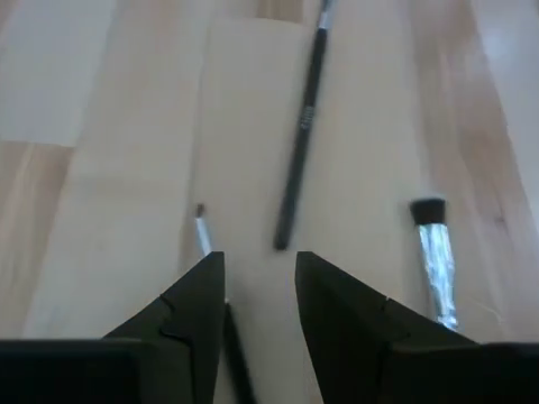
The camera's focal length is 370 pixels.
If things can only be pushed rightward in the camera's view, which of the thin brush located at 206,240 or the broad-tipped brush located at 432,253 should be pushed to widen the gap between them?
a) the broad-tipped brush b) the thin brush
a

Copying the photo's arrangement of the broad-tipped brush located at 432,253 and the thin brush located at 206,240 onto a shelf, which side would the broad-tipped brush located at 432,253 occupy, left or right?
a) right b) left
a

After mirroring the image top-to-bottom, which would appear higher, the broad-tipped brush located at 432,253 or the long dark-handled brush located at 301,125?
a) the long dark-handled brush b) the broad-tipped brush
b

